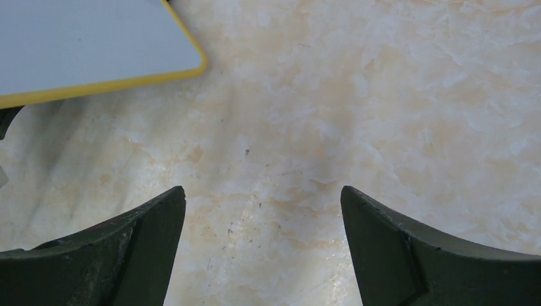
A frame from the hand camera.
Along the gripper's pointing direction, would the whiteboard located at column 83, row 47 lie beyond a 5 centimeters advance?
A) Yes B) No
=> A
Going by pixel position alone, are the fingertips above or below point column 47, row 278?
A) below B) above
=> B
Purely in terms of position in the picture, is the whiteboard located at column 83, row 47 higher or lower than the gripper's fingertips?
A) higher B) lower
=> A
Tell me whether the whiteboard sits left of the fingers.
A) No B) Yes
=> B
